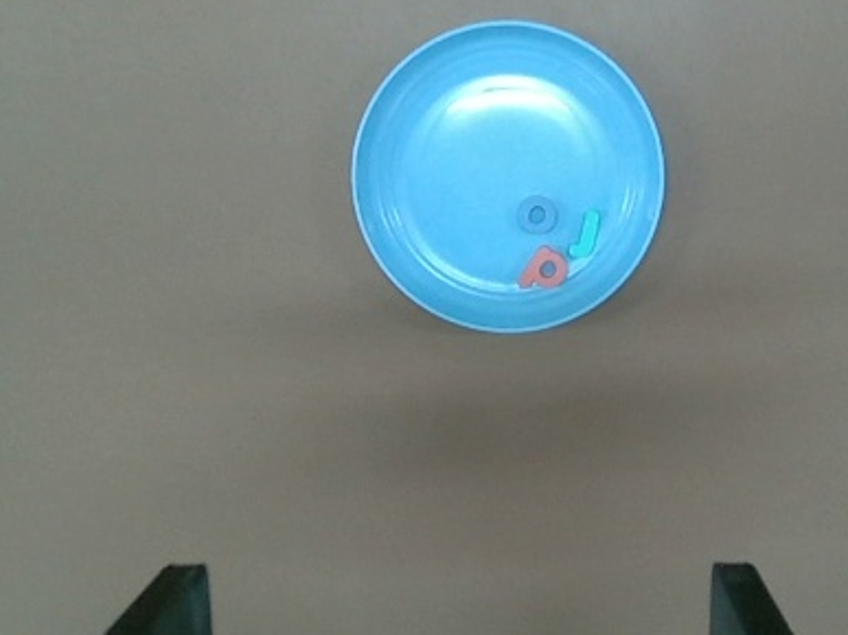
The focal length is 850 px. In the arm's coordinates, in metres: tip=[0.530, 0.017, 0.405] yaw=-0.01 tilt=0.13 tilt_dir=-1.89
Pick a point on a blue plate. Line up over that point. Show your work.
Blue plate: pixel (507, 176)
Spot straight below the gripper: (525, 227)
Error right in the picture ≈ -0.011 m
Error up in the picture ≈ 0.034 m
Picture right, in the arm's axes = (cos(yaw), sin(yaw)) = (cos(-0.01), sin(-0.01)) = (1.000, -0.010)
Picture up, in the arm's axes = (-sin(yaw), cos(yaw)) = (0.010, 1.000)
Move = error right × picture right + error up × picture up = -0.011 × (1.000, -0.010) + 0.034 × (0.010, 1.000) = (-0.011, 0.034) m
Target = tip + move = (0.530, 0.017) + (-0.011, 0.034) = (0.519, 0.051) m
Distance to move = √((-0.011)² + 0.034²) = 0.036 m
Lined up before the move (within 0.02 m)? 0.036 ≥ 0.02, so no
